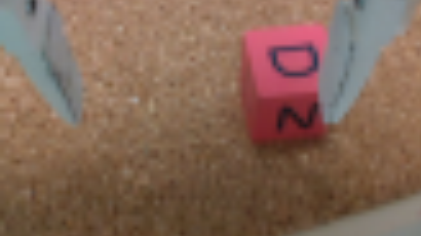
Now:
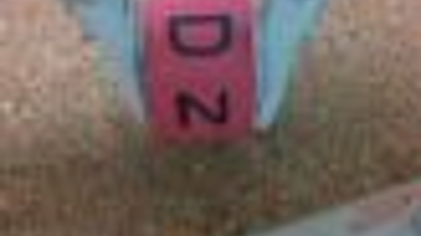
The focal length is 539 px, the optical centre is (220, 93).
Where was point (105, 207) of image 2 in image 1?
[230, 187]
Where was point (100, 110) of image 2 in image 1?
[213, 105]
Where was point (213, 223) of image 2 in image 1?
[322, 202]
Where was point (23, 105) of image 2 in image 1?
[147, 99]
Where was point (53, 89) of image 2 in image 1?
[171, 86]
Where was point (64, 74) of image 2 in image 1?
[178, 73]
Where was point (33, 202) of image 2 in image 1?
[169, 181]
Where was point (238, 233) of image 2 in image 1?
[345, 211]
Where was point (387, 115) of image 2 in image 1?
out of view
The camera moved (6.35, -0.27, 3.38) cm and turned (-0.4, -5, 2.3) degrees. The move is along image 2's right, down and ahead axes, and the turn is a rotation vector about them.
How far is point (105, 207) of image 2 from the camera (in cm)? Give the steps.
In image 1: (230, 187)
Lens distortion: small
Without the rotation = (230, 187) rotated by (0.4, 5, -2.3) degrees = (281, 182)
Disparity in x = 281 − 105 = 176 px
Pixels from centre = 281 − 220 = 61 px
Depth = (focal length × move right − pixels from centre × move ahead) ÷ disparity = (539 × 6.35 − 61 × 3.38) ÷ 176 = (3422.65 − 206.18) ÷ 176 = 3216.47 ÷ 176 = 18.3 cm
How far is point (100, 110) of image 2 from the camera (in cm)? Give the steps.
In image 1: (213, 105)
Lens distortion: small
Without the rotation = (213, 105) rotated by (0.4, 5, -2.3) degrees = (261, 101)
Disparity in x = 261 − 100 = 161 px
Pixels from centre = 261 − 220 = 41 px
Depth = (focal length × move right − pixels from centre × move ahead) ÷ disparity = (539 × 6.35 − 41 × 3.38) ÷ 161 = (3422.65 − 138.58) ÷ 161 = 3284.07 ÷ 161 = 20.4 cm
